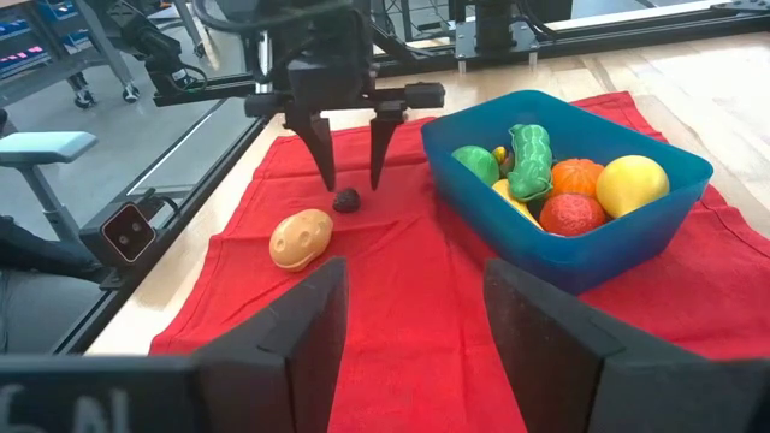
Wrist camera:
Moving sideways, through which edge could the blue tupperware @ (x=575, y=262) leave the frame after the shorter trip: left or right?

right

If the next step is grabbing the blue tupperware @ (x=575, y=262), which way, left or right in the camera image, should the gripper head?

right

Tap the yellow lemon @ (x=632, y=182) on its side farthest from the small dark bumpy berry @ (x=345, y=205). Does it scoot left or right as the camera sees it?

left

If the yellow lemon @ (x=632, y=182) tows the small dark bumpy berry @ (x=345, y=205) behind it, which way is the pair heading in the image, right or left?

right

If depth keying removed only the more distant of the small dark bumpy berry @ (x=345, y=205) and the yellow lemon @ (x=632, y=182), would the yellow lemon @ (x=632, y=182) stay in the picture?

yes

